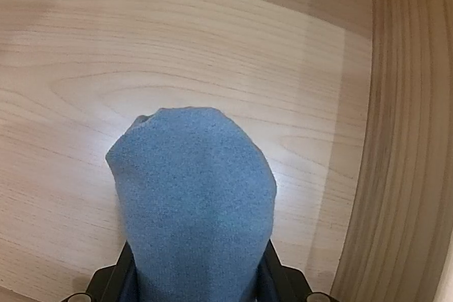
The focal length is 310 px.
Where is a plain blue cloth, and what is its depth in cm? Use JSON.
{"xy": [195, 219], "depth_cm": 8.8}
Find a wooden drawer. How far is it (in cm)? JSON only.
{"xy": [98, 31], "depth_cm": 15.5}
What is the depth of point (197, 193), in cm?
8.8
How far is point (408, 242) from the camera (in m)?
0.11
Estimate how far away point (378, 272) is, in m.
0.13
